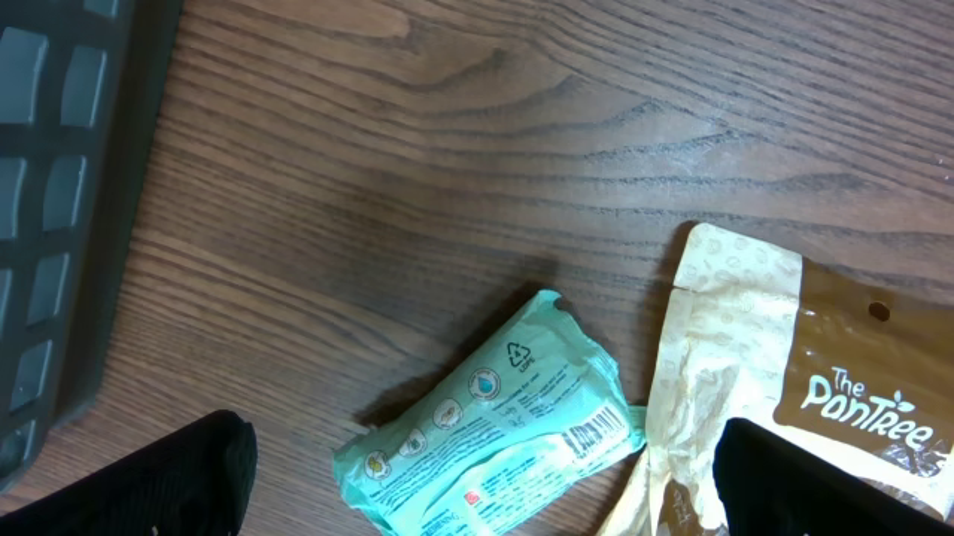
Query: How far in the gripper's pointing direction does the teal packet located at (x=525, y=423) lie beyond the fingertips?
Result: 7.7 centimeters
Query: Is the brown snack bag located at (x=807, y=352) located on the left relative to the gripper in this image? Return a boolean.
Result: false
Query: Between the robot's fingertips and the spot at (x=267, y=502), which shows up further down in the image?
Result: the spot at (x=267, y=502)
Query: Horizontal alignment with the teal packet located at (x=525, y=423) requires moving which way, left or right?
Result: right
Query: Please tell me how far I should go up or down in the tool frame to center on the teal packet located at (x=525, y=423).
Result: down 7.0 centimeters
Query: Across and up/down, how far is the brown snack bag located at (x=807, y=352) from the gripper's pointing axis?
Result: right 11.9 centimeters, down 3.0 centimeters
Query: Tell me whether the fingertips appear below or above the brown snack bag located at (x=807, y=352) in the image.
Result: below
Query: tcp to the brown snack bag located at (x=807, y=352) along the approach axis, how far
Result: 7.1 centimeters
